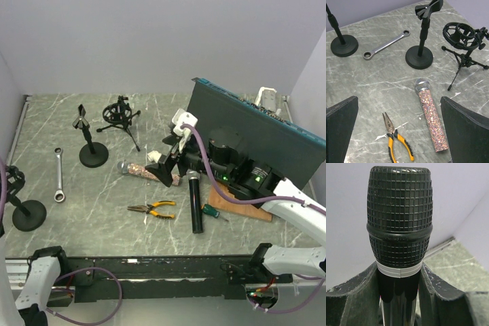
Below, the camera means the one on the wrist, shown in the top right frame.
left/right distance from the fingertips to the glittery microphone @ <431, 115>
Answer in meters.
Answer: About 0.085m to the right.
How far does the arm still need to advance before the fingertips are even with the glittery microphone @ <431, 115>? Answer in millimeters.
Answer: Looks like 123mm.
